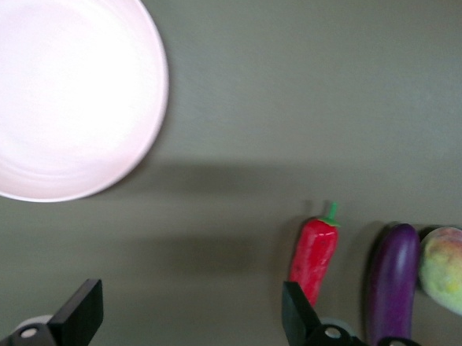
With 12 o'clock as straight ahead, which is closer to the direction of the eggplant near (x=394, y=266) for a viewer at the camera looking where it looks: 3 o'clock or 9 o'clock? 3 o'clock
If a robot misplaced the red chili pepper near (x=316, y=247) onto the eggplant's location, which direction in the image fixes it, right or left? left
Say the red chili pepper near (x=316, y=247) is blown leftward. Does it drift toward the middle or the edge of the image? the middle
